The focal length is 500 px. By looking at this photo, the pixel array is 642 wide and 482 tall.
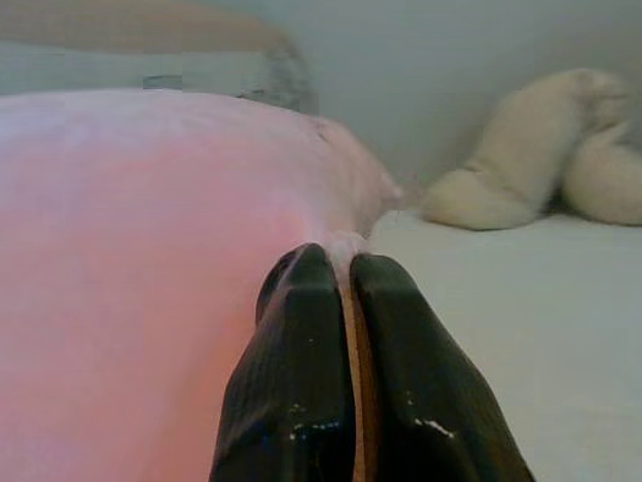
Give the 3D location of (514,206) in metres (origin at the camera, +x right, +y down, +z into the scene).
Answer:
(0.376, -0.069, 0.980)

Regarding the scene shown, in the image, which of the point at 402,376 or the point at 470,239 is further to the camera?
the point at 470,239

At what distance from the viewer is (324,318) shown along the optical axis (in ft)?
0.232

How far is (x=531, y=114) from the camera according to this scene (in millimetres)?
995

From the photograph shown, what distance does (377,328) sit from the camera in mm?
71

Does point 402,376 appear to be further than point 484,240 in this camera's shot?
No

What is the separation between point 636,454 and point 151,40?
807mm

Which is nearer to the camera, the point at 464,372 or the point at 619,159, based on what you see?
the point at 464,372

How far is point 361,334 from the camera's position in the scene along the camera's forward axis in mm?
75

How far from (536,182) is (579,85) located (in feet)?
0.655

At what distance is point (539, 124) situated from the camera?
3.217 feet

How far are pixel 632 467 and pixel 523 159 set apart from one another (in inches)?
26.58

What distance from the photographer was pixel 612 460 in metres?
0.433

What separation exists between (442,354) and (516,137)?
1035mm

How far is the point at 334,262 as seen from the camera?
10.1cm

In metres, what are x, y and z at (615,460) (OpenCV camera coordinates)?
(0.247, 0.184, 0.433)

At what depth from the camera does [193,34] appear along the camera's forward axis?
84.0cm

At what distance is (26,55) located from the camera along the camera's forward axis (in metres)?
0.514

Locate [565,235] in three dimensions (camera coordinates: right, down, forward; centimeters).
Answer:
(44.5, -1.1, 92.2)

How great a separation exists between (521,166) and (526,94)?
0.530ft

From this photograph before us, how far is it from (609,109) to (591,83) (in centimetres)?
6.1
